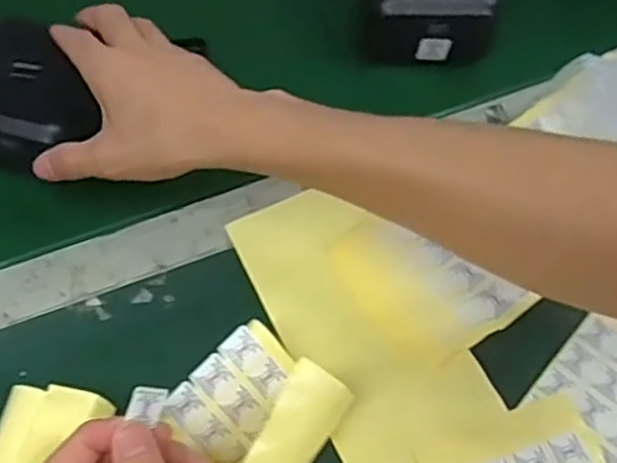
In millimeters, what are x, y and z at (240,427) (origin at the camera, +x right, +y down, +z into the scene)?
(-36, 105, 358)

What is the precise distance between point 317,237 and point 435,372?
10.6 centimetres

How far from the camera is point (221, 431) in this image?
1.159 ft

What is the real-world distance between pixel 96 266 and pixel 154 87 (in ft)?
0.41

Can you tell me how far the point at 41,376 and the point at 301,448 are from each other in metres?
0.17

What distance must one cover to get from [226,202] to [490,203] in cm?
19.0

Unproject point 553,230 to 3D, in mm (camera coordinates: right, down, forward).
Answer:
(105, 1, 308)

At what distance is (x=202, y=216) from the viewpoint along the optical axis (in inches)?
17.43

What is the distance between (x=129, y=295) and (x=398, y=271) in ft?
0.53

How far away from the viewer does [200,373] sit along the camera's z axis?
34.9cm

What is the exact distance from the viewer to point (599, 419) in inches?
15.13

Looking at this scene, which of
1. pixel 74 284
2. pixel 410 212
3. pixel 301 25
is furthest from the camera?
pixel 301 25

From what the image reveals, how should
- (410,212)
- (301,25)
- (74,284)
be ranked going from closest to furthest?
(410,212) < (74,284) < (301,25)

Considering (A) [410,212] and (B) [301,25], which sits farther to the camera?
(B) [301,25]

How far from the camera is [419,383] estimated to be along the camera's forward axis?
383mm

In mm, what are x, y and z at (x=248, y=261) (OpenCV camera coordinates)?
(-38, 20, 422)

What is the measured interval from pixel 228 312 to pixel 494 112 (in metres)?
0.23

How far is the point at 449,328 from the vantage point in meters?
0.39

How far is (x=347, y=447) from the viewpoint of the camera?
1.211 feet

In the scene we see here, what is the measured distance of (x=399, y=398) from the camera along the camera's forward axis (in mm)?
379

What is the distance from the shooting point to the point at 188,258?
42.2cm
